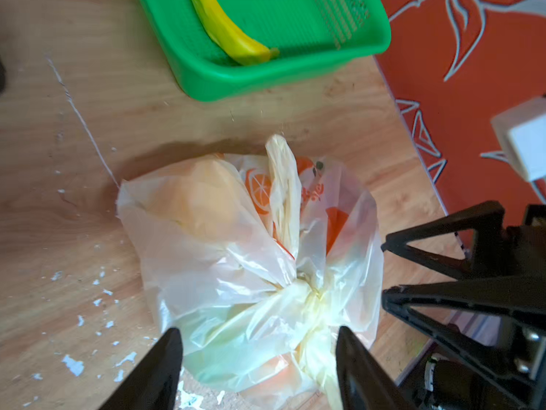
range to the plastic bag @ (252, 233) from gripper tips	11.6 cm.
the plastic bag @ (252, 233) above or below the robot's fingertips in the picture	Above.
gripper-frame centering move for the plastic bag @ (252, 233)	Left by 0.1 cm and down by 2.9 cm.
